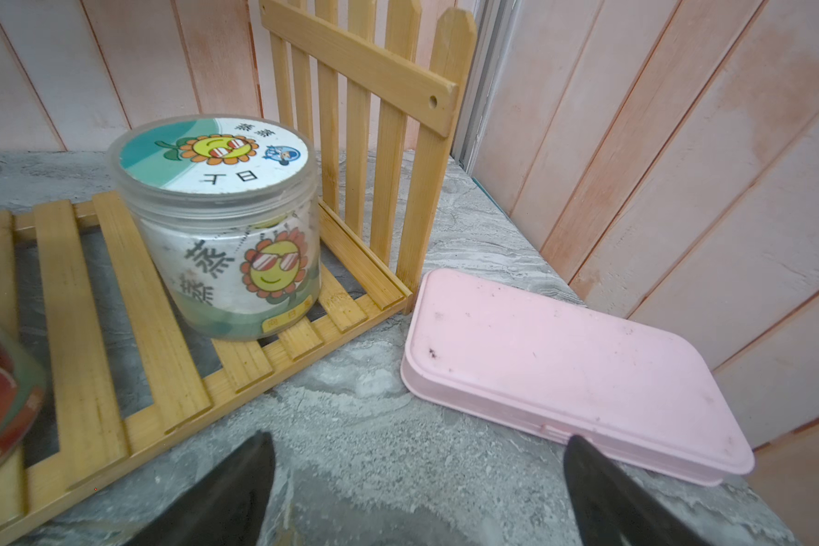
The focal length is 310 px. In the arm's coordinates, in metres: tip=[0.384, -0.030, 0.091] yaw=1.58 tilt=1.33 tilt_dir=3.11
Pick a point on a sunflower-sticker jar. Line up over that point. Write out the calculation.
Sunflower-sticker jar: pixel (215, 178)
Spot straight below the gripper: (396, 527)
Error right in the image ≈ -0.090 m
Error up in the image ≈ 0.082 m
Image right, in the arm's axes = (cos(yaw), sin(yaw)) = (cos(1.58), sin(1.58)) = (-0.009, 1.000)
Image up, in the arm's axes = (-sin(yaw), cos(yaw)) = (-1.000, -0.009)
Move = error right × image right + error up × image up = -0.090 × (-0.009, 1.000) + 0.082 × (-1.000, -0.009) = (-0.081, -0.091) m
New position = tip + move = (0.384, -0.030) + (-0.081, -0.091) = (0.303, -0.121) m
Distance to move = √((-0.081)² + (-0.091)²) = 0.122 m
Lined up before moving (within 0.02 m)? 0.122 ≥ 0.02, so no
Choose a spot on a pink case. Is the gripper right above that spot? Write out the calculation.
Pink case: pixel (529, 361)
Spot straight below the gripper: (396, 527)
Error right in the image ≈ 0.075 m
Error up in the image ≈ 0.072 m
Image right, in the arm's axes = (cos(yaw), sin(yaw)) = (cos(1.58), sin(1.58)) = (-0.009, 1.000)
Image up, in the arm's axes = (-sin(yaw), cos(yaw)) = (-1.000, -0.009)
Move = error right × image right + error up × image up = 0.075 × (-0.009, 1.000) + 0.072 × (-1.000, -0.009) = (-0.073, 0.074) m
New position = tip + move = (0.384, -0.030) + (-0.073, 0.074) = (0.311, 0.044) m
Distance to move = √((-0.073)² + 0.074²) = 0.104 m
Lined up (within 0.02 m)? 0.104 ≥ 0.02, so no
